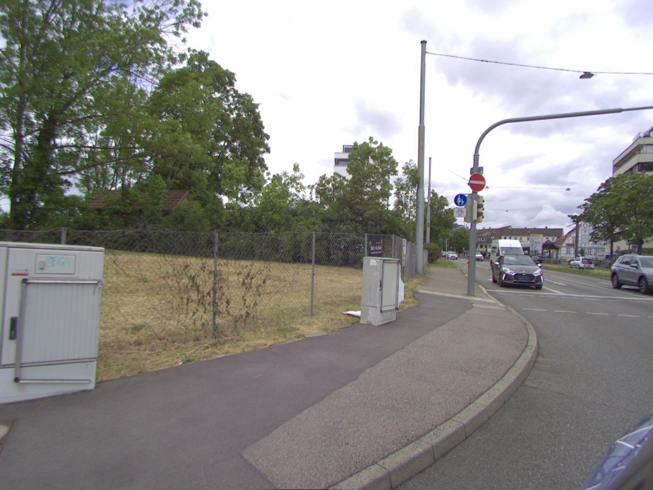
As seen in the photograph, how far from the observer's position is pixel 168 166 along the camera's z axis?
77.9ft

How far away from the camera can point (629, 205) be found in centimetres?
5250

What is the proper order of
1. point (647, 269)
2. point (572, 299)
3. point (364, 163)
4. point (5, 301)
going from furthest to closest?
point (364, 163), point (647, 269), point (572, 299), point (5, 301)

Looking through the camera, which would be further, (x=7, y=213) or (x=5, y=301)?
(x=7, y=213)

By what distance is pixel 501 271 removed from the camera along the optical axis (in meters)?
19.2

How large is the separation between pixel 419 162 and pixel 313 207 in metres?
5.75

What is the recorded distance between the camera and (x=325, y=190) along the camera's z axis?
2222 cm

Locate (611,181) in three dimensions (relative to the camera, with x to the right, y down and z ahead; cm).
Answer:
(3925, -844, 5802)

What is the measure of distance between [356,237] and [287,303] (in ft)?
39.3

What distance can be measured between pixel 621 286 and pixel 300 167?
680 inches

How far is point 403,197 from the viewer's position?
2055 centimetres

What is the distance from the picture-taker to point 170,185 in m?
24.6

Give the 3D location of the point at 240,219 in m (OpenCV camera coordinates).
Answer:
(-5.03, -1.45, 23.29)

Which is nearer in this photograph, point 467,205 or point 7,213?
point 467,205

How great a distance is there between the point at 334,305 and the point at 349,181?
1262 centimetres

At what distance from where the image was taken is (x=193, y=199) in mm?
27621

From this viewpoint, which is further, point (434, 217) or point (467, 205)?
point (434, 217)

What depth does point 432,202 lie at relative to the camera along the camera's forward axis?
51.4m

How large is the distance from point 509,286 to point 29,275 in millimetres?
18207

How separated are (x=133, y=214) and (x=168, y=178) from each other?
3157mm

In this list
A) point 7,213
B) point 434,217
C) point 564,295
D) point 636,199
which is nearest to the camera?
point 564,295

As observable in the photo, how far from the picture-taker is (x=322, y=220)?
779 inches

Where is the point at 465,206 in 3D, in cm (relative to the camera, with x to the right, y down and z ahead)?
(460, -124, 1373)
